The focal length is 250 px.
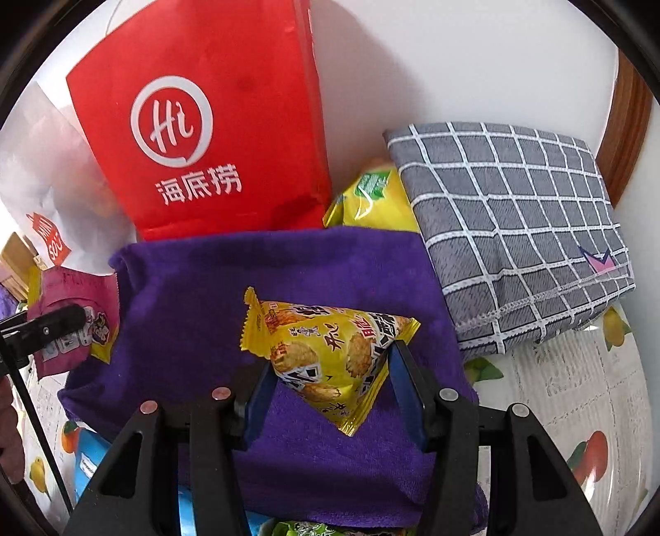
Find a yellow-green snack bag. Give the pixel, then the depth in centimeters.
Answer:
[371, 198], 21.8 centimeters

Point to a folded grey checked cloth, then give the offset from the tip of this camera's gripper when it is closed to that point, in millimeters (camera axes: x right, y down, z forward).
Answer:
(507, 231), offset (152, -80, 56)

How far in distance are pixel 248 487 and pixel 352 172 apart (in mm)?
324

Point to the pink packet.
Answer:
(73, 290)

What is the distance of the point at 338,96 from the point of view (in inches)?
8.60

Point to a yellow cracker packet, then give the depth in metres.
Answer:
(326, 355), 0.093 metres

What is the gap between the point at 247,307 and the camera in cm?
20.7

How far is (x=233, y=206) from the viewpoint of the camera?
20.8 centimetres

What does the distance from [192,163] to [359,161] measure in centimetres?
18.7

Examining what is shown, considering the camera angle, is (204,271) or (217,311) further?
(204,271)

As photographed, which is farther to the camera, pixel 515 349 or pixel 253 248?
pixel 253 248

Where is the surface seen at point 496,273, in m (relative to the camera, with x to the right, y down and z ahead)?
(0.122, -0.005, 0.164)

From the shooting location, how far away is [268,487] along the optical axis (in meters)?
0.116

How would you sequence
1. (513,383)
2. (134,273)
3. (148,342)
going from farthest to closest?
1. (134,273)
2. (148,342)
3. (513,383)

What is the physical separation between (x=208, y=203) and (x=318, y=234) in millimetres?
106

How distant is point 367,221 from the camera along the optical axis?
21.6cm

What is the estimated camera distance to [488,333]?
0.146 m

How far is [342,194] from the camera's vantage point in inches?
8.82

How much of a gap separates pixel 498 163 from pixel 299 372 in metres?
0.265

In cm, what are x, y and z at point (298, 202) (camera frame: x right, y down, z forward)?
(-3.1, -6.6, 21.0)

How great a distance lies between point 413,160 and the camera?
0.209m
